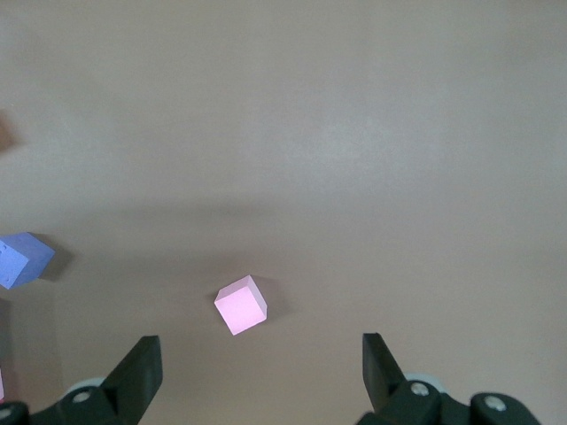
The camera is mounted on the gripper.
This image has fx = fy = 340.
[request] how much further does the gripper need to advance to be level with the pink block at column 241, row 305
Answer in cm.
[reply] 35.6 centimetres
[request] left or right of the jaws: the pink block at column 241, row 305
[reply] left
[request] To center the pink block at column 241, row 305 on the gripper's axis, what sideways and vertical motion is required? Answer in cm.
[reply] left 5.4 centimetres / down 12.3 centimetres
